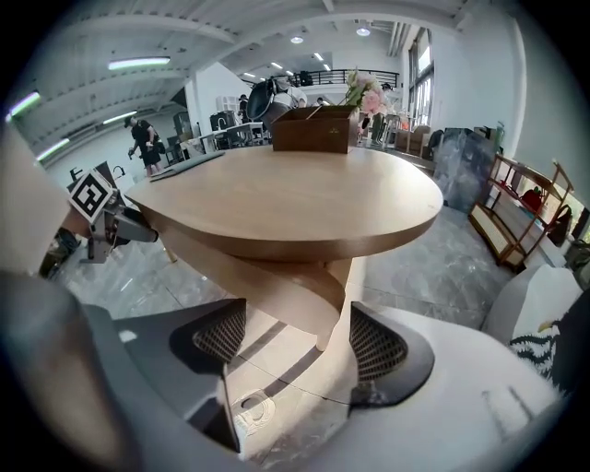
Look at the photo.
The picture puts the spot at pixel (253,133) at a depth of 240.8 cm.
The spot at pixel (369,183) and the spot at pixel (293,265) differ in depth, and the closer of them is the spot at pixel (293,265).
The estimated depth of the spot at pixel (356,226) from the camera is 6.8 cm.
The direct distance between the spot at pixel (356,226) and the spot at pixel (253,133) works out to 324.3 cm.
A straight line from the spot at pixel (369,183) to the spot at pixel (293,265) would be 10.2 cm long.
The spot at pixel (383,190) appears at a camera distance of 10.5 cm.
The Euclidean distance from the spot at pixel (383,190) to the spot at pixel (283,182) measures 8.8 cm.
